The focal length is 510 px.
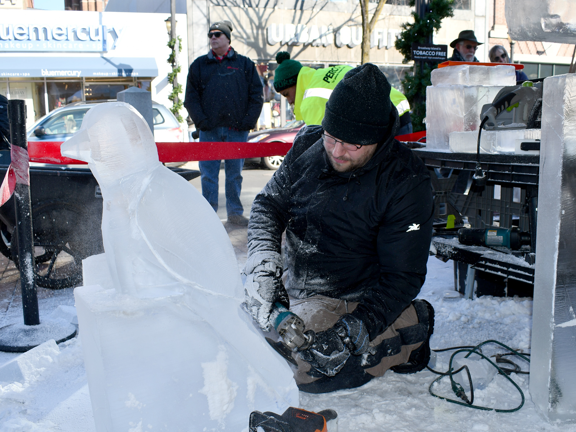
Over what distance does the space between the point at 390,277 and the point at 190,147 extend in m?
2.06

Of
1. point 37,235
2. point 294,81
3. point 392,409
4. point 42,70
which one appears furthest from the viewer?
point 42,70

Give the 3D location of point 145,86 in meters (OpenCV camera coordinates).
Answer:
(-4.32, -3.95, 15.38)

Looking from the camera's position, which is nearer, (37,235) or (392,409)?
(392,409)

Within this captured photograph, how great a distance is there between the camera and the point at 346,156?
206cm

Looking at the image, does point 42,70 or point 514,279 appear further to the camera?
point 42,70

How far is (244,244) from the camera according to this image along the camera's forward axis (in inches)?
174

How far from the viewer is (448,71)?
3.47 meters

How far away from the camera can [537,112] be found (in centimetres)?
256

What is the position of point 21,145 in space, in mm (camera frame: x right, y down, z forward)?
(-1370, -363, 2578)

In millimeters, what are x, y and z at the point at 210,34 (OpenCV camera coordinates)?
(-796, -1876, 5228)

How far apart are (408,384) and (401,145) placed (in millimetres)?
1005

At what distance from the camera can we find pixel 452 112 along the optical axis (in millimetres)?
3295

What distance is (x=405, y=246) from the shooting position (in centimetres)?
199

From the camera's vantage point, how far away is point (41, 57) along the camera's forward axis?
1453cm

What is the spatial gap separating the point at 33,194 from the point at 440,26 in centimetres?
580

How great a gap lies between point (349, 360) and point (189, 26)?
49.4 feet

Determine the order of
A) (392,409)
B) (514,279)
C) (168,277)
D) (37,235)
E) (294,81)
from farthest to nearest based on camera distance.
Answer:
1. (294,81)
2. (37,235)
3. (514,279)
4. (392,409)
5. (168,277)

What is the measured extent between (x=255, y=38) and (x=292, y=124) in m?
6.03

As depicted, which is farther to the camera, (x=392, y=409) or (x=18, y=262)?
(x=18, y=262)

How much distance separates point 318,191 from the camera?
2201 millimetres

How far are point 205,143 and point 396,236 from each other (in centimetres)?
208

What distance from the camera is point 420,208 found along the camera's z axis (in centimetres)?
202
